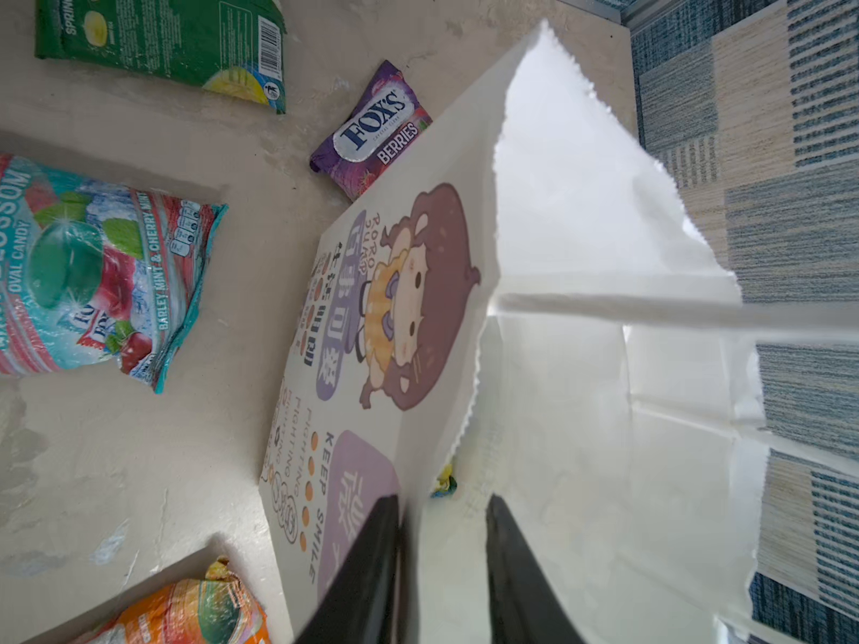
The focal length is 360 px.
Relative to the end effector, the purple packet @ [387, 122] falls on the left.
With respect to the fingers, the green packet @ [205, 43] is located on the left.
The depth at the purple packet @ [387, 122] is thirty-three centimetres.
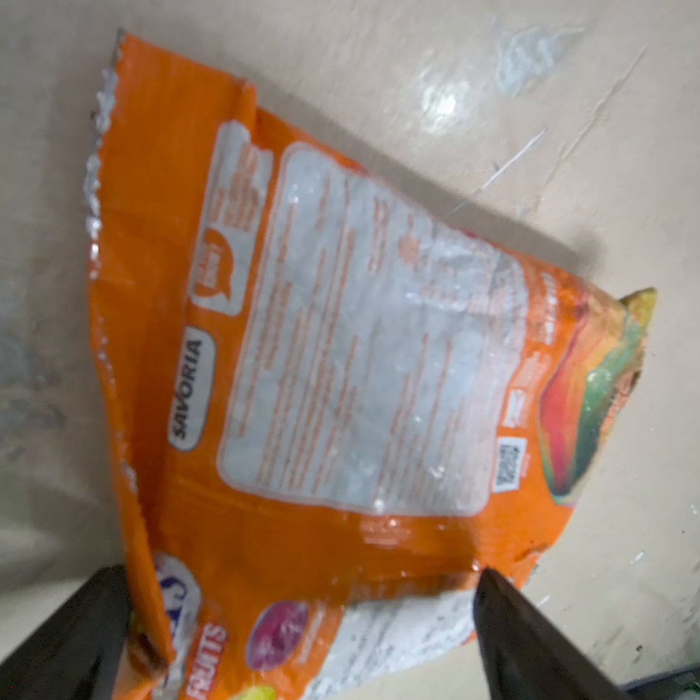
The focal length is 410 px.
Relative to the end effector, the glossy orange plastic packet falls on the right.
The depth at the glossy orange plastic packet is eight centimetres.
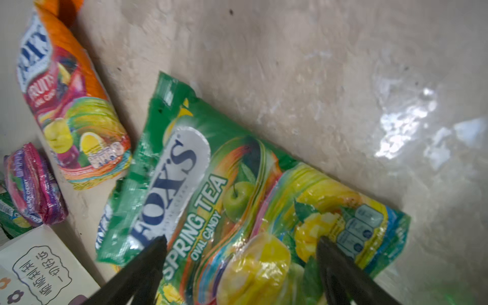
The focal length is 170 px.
The depth at the green packet @ [243, 208] is ten centimetres.
